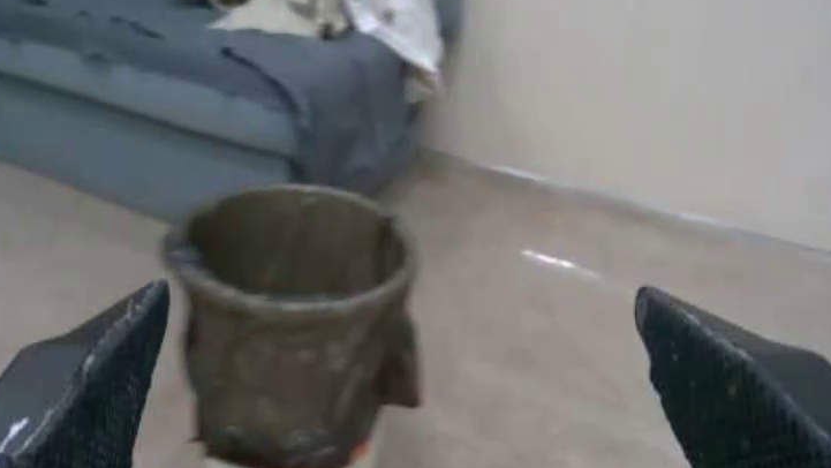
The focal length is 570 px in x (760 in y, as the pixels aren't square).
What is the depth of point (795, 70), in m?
1.230
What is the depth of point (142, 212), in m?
1.188
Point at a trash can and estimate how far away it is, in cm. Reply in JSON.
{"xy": [292, 365], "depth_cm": 48.1}
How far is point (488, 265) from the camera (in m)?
1.138
